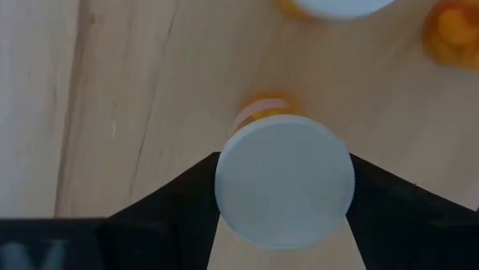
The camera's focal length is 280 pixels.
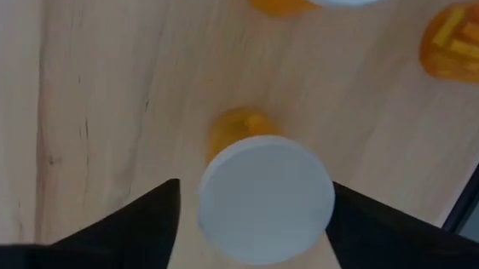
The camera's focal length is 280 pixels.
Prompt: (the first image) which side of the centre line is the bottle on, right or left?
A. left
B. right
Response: B. right

